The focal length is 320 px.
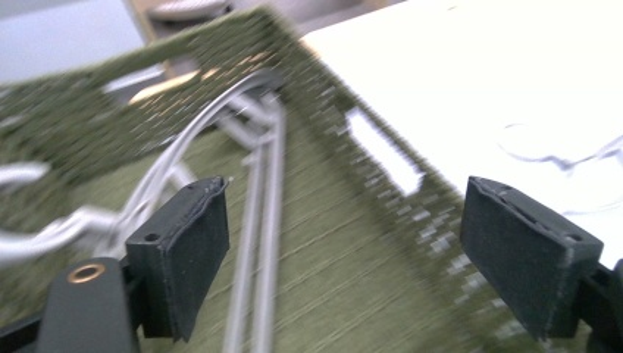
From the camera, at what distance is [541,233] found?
6.7cm

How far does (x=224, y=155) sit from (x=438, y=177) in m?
0.23

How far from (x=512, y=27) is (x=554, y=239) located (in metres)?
0.54

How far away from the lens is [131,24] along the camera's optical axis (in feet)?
3.80

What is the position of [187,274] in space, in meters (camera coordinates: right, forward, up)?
(-0.028, 0.071, -0.022)

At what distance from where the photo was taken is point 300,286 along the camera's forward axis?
0.25 meters

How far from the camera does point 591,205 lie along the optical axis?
0.950 ft

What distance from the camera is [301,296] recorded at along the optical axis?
24.9 cm

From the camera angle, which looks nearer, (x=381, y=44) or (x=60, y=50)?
(x=381, y=44)

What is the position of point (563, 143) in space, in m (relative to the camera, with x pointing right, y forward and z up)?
(0.269, 0.335, 0.034)

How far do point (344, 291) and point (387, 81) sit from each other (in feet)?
0.91

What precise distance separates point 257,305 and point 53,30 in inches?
50.80

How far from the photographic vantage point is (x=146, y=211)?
9.79 inches

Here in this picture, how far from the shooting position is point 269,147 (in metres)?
0.33

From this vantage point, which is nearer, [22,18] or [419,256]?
[419,256]

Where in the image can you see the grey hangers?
(257,221)

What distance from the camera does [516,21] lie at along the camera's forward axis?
19.22 inches

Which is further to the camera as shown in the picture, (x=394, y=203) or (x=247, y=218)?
(x=247, y=218)
